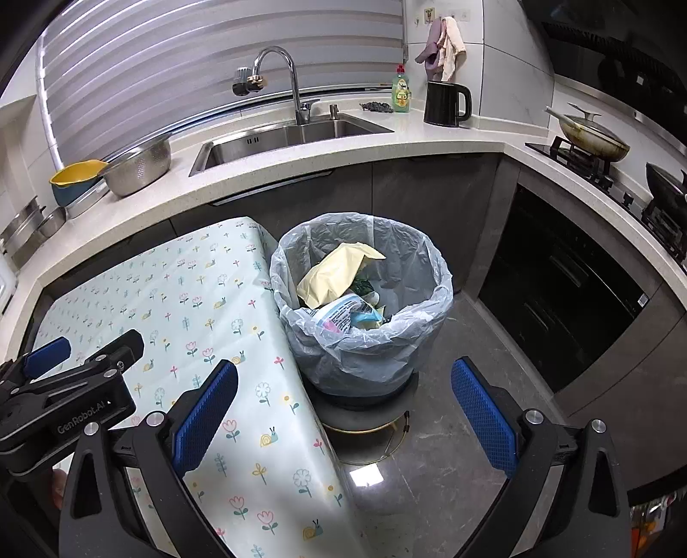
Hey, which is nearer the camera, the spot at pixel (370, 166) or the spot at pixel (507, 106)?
the spot at pixel (370, 166)
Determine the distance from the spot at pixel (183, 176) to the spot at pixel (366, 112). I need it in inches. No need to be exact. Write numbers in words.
thirty inches
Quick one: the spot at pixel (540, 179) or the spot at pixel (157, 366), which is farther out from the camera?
the spot at pixel (540, 179)
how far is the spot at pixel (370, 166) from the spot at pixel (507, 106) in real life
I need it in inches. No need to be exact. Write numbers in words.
twenty-eight inches
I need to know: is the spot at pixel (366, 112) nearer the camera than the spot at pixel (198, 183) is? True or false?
false
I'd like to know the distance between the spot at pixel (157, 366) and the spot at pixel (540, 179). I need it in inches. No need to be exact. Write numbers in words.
forty inches
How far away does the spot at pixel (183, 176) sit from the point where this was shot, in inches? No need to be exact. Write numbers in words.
twenty-two inches
